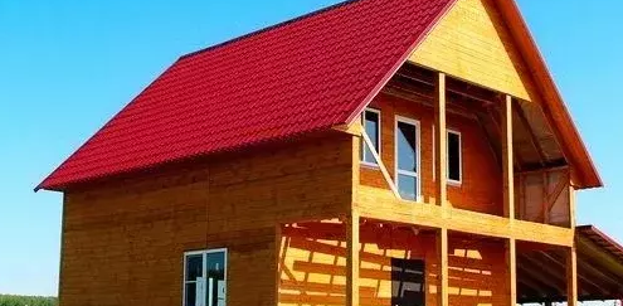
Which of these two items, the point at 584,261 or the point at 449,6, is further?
the point at 584,261

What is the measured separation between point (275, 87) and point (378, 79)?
3.69 m

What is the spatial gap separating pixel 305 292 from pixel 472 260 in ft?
19.0

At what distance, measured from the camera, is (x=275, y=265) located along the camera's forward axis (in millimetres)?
17246

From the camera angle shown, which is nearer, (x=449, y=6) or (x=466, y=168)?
(x=449, y=6)

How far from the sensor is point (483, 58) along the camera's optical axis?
65.5 feet

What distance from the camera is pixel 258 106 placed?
64.0 feet

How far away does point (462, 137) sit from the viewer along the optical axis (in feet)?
72.8

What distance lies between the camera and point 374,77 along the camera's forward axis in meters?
17.0

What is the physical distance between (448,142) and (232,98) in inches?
197

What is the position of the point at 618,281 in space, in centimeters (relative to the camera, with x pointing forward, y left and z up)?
(2374, -778, -325)

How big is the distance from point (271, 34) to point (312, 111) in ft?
21.7

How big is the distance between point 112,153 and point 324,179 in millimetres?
7648

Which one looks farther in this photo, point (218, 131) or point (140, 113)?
point (140, 113)

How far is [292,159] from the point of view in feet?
57.2

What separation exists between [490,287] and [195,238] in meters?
7.65

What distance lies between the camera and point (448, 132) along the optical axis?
21.8 metres

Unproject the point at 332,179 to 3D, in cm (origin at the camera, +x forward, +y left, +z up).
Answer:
(1656, -37, -46)

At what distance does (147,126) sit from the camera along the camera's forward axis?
74.7 feet

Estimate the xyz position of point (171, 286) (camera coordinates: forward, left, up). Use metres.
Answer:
(19.60, 2.88, -2.75)

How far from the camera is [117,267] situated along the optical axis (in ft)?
69.5
